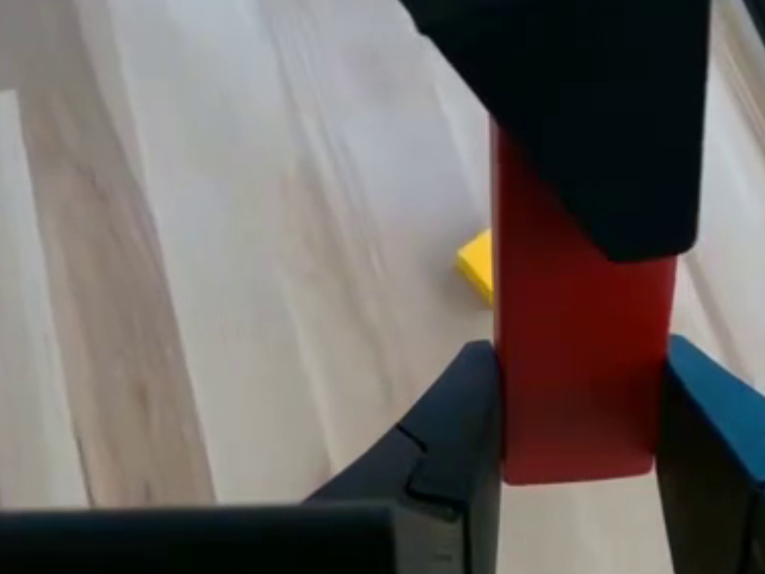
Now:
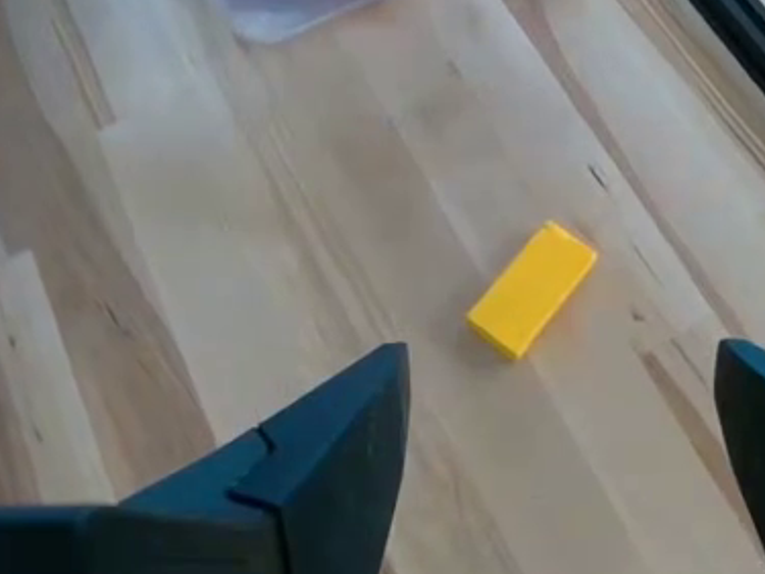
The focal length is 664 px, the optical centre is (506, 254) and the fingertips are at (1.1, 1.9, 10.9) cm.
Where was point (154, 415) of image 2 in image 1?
[116, 282]
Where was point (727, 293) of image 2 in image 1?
[715, 284]
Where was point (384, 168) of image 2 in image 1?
[405, 86]
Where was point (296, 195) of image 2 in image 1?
[307, 92]
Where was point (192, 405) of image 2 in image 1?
[157, 278]
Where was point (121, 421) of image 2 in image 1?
[80, 283]
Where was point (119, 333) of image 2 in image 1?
[93, 195]
